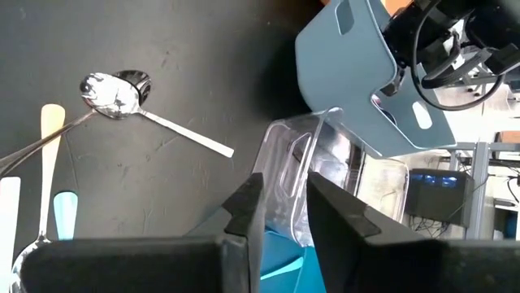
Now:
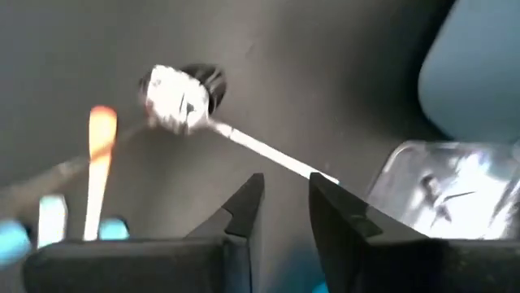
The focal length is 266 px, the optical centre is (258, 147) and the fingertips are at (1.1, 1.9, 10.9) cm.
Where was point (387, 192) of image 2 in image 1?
[268, 155]
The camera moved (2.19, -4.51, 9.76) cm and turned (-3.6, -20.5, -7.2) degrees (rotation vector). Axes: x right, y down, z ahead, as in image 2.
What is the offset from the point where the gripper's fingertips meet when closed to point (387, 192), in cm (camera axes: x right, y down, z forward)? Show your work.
Same point in image 1: (268, 155)
Lens distortion: small
Without the rotation = (268, 155) rotated by (3.6, 20.5, 7.2) degrees = (369, 146)
Shift in y = 146 − 192 = -46 px
Pixels from centre = 146 − 147 = -1 px
Depth = (focal length × move down − pixels from centre × move ahead) / shift = (266 × (-4.51) − (-1) × 9.76) / (-46) = (-1199.66 − (-9.76)) / (-46) = -1189.9 / (-46) = 25.9 cm
Right of the camera = (x − centre x) × depth / focal length = (387 − 258) × 25.9 / 266 = 12.6 cm
Down from the camera = (y − centre y) × depth / focal length = (192 − 147) × 25.9 / 266 = 4.4 cm
From the fingertips = (right, down, depth) − fingertips = (12.6, 4.4, 25.9) − (1.1, 1.9, 10.9) = (11.5, 2.5, 15.0) cm
Between the fingers? no
